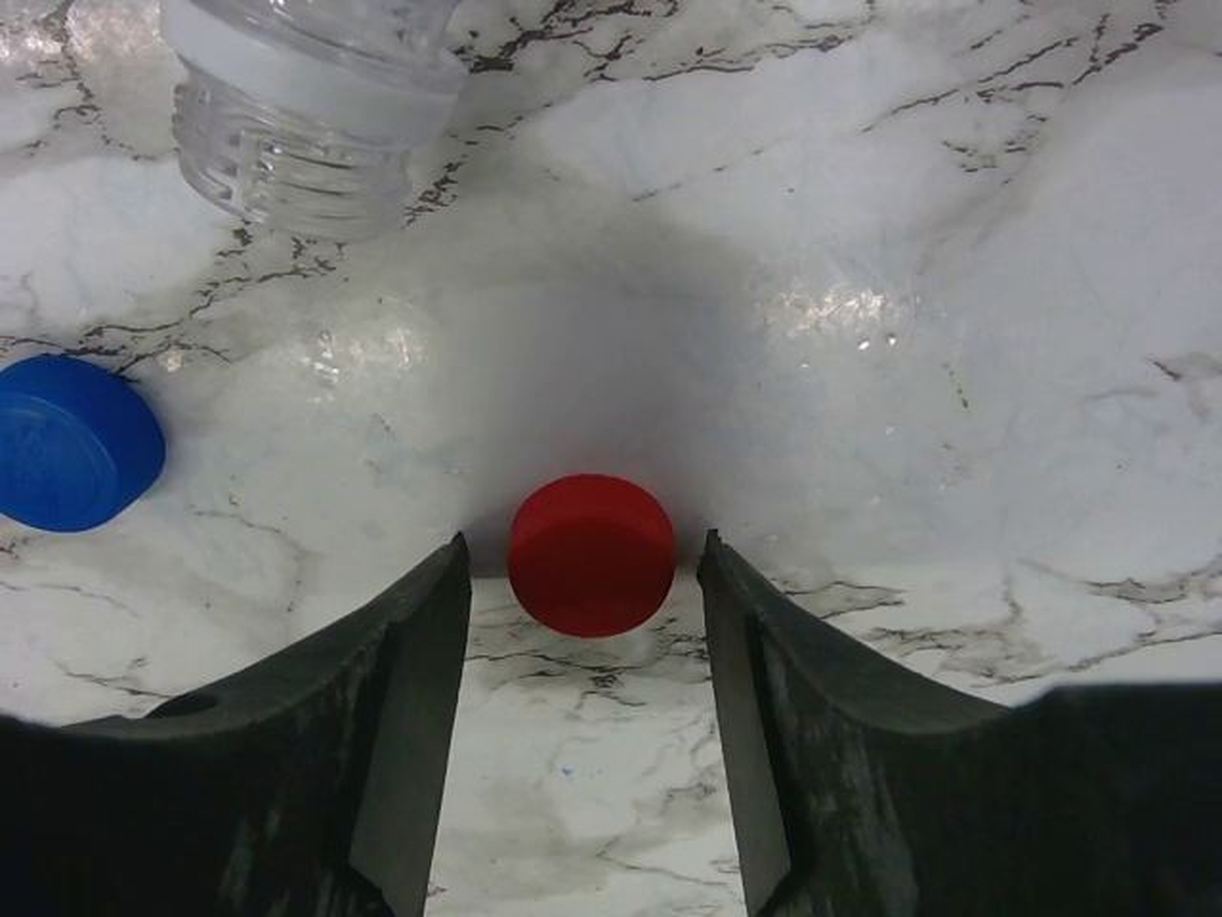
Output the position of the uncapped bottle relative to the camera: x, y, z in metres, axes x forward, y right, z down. [0.076, -0.031, -0.035]
